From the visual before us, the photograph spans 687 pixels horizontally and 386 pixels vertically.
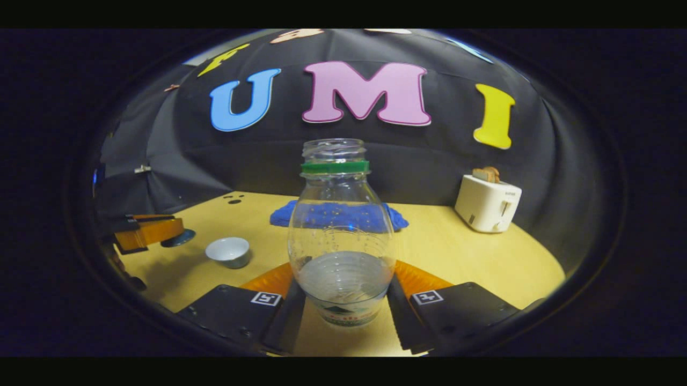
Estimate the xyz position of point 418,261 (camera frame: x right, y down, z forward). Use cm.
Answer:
(12.9, 12.6, 25.9)

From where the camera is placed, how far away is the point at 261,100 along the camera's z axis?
0.427 m

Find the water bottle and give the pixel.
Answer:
(338,236)

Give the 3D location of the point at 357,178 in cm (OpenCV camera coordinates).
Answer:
(0.6, -1.1, 8.5)

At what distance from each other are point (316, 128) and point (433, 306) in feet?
1.670

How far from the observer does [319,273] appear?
0.086 m

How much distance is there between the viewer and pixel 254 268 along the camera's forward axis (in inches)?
8.95

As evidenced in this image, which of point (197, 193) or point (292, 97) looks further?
point (197, 193)

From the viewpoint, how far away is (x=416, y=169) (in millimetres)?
477

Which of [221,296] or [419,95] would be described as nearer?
[221,296]

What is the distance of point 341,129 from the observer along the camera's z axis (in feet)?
1.488

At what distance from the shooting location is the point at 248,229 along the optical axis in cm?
34.0

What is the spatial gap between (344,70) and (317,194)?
50.4cm

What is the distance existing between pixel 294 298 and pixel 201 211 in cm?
53.0

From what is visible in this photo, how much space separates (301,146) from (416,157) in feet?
1.139

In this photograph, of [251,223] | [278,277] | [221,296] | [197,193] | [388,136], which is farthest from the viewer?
[197,193]

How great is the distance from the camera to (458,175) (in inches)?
17.99

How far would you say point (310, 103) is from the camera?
42.5 cm
